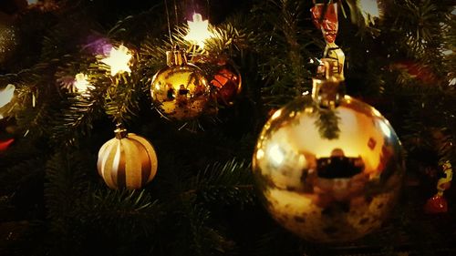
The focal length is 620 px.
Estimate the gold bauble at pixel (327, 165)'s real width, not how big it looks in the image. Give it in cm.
I'd say 6.9 centimeters.
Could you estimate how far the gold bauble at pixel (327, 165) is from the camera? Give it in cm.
Its depth is about 28.5 centimeters.
